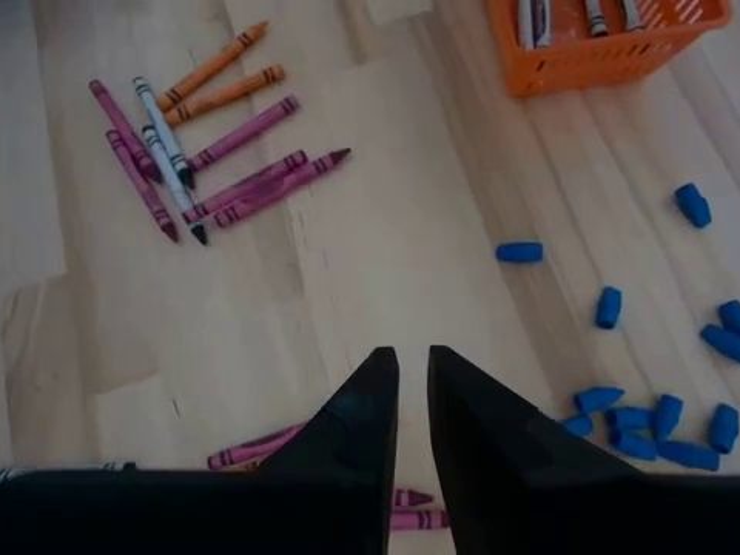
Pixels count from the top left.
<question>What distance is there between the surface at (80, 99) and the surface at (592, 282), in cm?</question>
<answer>34.9 centimeters</answer>
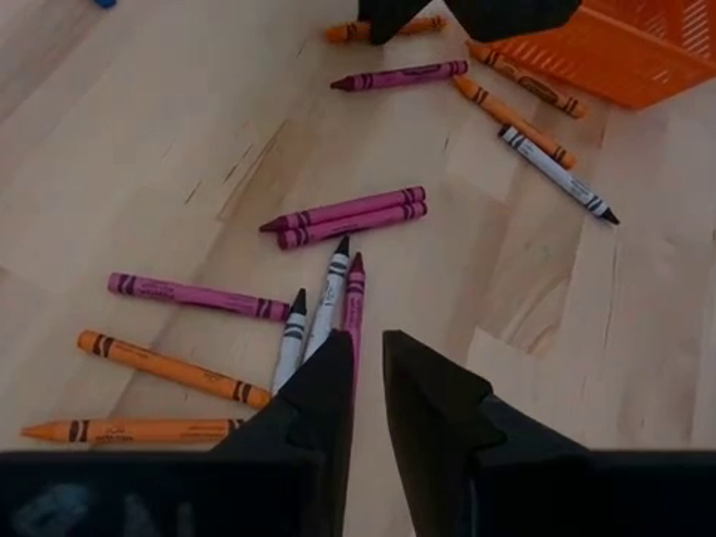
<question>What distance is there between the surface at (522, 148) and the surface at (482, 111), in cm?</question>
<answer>3.4 centimeters</answer>
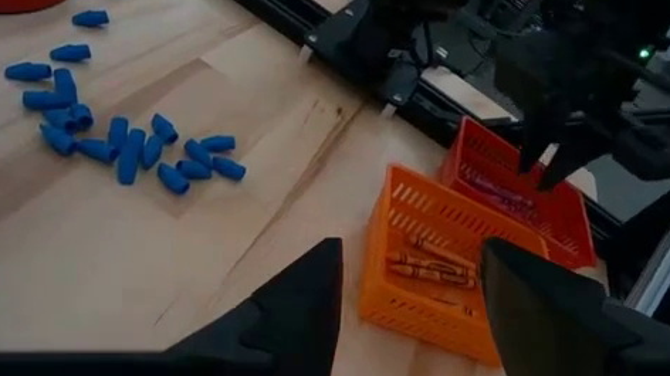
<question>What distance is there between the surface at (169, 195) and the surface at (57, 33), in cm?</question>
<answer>16.3 centimeters</answer>
